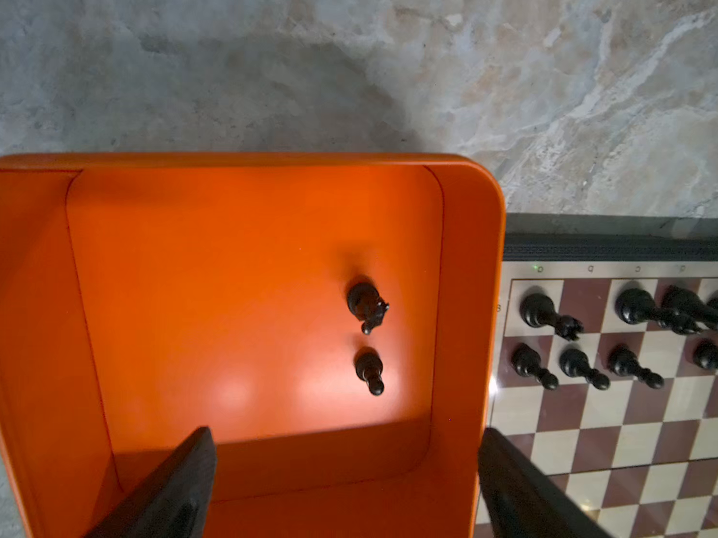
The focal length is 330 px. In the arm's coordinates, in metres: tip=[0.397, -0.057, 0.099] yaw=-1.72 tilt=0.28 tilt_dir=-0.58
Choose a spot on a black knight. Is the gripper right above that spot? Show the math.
Black knight: at (368, 306)
Going straight down, the gripper lands at: (323, 320)
Error right in the picture ≈ 0.021 m
Error up in the picture ≈ 0.014 m
Picture right, in the arm's axes = (cos(yaw), sin(yaw)) = (cos(-1.72), sin(-1.72)) = (-0.149, -0.989)
Picture up, in the arm's axes = (-sin(yaw), cos(yaw)) = (0.989, -0.149)
Move = error right · picture right + error up · picture up = 0.021 · (-0.149, -0.989) + 0.014 · (0.989, -0.149) = (0.011, -0.023) m
Goal = tip + move = (0.397, -0.057) + (0.011, -0.023) = (0.408, -0.080) m
Distance to move = √(0.011² + (-0.023)²) = 0.025 m
Lined up (within 0.02 m)? 0.025 ≥ 0.02, so no
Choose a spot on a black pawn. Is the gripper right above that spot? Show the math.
Black pawn: at (370, 369)
Going straight down, the gripper lands at: (323, 320)
Error right in the picture ≈ 0.025 m
Error up in the picture ≈ -0.025 m
Picture right, in the arm's axes = (cos(yaw), sin(yaw)) = (cos(-1.72), sin(-1.72)) = (-0.149, -0.989)
Picture up, in the arm's axes = (-sin(yaw), cos(yaw)) = (0.989, -0.149)
Move = error right · picture right + error up · picture up = 0.025 · (-0.149, -0.989) + (-0.025) · (0.989, -0.149) = (-0.028, -0.021) m
Goal = tip + move = (0.397, -0.057) + (-0.028, -0.021) = (0.369, -0.078) m
Distance to move = √((-0.028)² + (-0.021)²) = 0.035 m
Lined up (within 0.02 m)? 0.035 ≥ 0.02, so no
